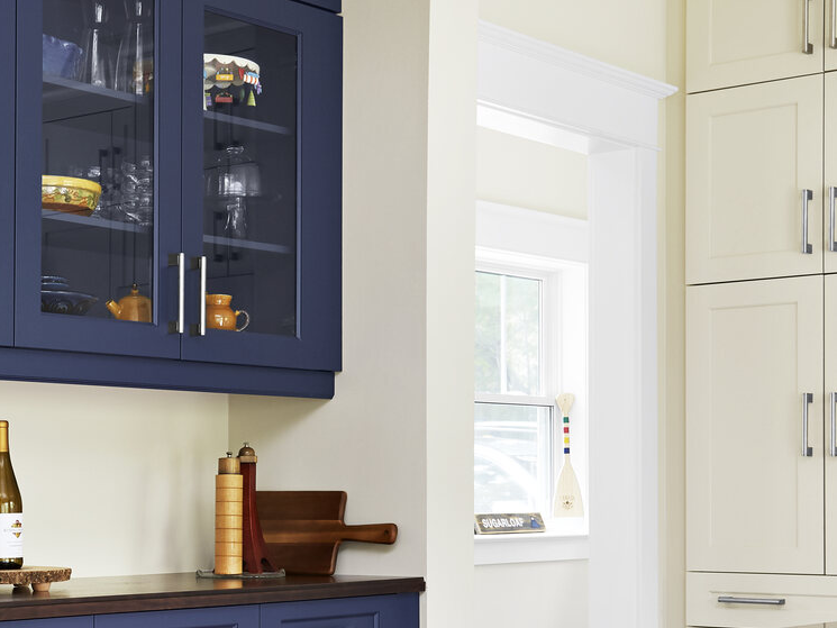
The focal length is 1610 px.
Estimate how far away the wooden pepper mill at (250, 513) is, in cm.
381.1
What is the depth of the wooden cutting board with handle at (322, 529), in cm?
389.6
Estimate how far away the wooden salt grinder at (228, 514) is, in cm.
379.9
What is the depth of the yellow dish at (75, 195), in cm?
325.6
